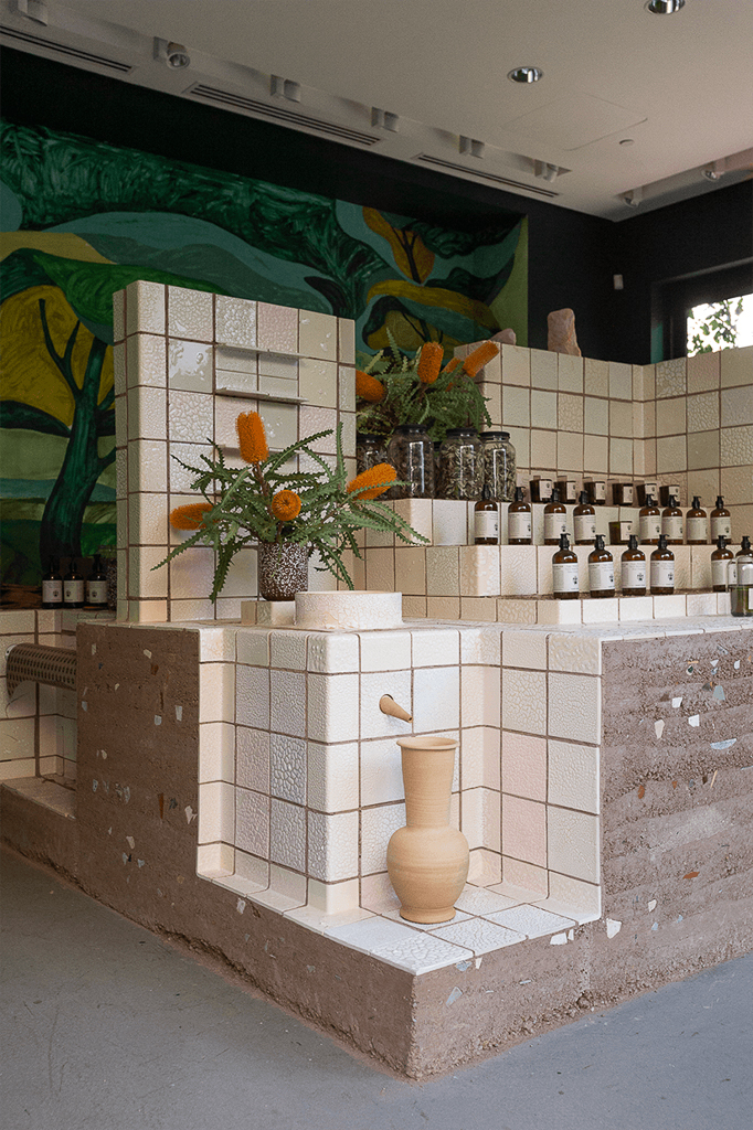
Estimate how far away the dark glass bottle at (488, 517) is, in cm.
276.0
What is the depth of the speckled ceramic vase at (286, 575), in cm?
240.0
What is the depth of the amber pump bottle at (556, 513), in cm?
294.3
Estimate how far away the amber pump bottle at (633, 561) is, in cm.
260.2
